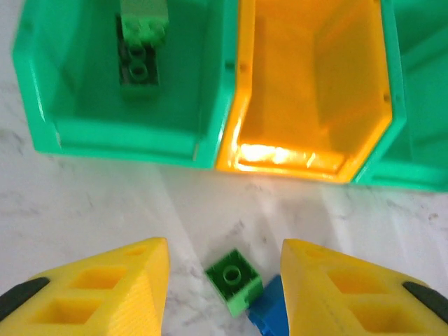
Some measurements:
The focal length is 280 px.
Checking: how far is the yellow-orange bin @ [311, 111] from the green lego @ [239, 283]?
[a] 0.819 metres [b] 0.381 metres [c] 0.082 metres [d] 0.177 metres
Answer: [d] 0.177 metres
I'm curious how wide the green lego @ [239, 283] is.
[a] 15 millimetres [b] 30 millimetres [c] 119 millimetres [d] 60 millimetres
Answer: [b] 30 millimetres
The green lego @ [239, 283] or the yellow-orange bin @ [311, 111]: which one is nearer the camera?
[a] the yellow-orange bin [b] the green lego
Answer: [b] the green lego
